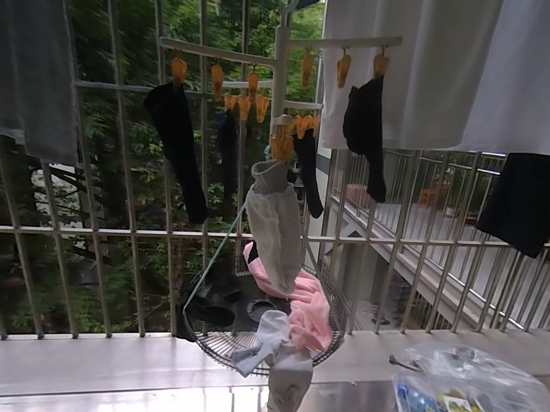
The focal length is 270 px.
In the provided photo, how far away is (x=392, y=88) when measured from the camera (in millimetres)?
566

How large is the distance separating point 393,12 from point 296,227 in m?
0.479

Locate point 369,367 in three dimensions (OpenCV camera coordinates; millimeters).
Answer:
(345, 587, 988)

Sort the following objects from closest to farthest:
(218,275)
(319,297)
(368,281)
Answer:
(319,297) → (218,275) → (368,281)

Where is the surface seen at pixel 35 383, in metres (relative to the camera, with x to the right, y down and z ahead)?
(-0.751, 0.559, 0.853)

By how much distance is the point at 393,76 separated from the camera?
55.9 centimetres

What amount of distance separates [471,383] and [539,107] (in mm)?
812

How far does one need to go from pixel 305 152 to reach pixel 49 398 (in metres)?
1.063

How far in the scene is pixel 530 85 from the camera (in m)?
0.572

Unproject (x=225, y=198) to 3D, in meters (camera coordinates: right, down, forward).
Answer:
(-0.149, -0.023, 0.822)

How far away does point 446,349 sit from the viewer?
0.972m

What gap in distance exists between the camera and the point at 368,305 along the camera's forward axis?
3.702 ft

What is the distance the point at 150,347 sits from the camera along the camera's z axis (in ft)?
3.229

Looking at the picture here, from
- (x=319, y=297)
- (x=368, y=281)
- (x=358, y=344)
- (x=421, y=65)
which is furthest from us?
(x=368, y=281)

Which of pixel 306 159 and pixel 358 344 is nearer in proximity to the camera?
pixel 306 159

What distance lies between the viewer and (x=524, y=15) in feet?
1.846

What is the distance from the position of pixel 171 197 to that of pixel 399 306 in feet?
3.262

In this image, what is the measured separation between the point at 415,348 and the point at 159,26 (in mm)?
1335

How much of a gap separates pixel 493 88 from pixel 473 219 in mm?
537

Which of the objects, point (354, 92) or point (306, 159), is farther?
point (306, 159)

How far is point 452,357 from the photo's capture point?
95.7 cm

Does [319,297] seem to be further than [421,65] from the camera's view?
Yes

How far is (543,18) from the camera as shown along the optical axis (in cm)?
54.6
